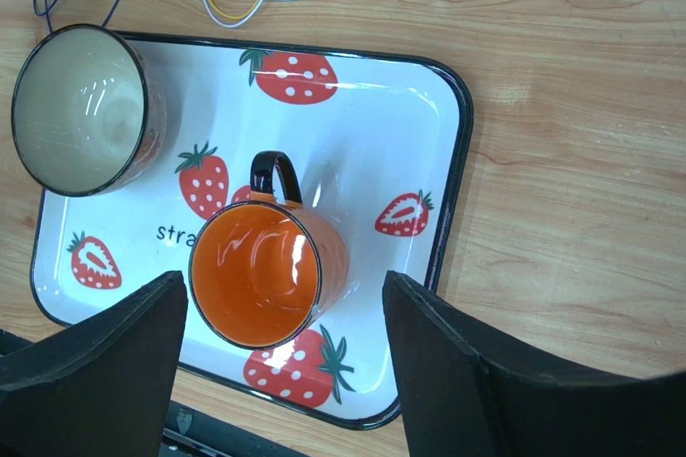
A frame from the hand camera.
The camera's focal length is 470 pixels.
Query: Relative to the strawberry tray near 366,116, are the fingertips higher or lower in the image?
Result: In the image, the fingertips appear lower than the strawberry tray near 366,116.
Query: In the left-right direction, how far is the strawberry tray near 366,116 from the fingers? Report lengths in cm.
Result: Roughly 5.9cm to the right for the strawberry tray near 366,116.
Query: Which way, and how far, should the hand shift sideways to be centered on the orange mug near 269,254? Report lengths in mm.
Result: From here, 11mm to the left.
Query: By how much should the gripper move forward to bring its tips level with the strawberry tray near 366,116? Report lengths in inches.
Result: 7.8in ahead.
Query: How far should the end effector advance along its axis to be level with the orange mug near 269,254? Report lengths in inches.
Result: Around 5.0in to go.
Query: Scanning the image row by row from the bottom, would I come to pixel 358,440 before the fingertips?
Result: Yes.
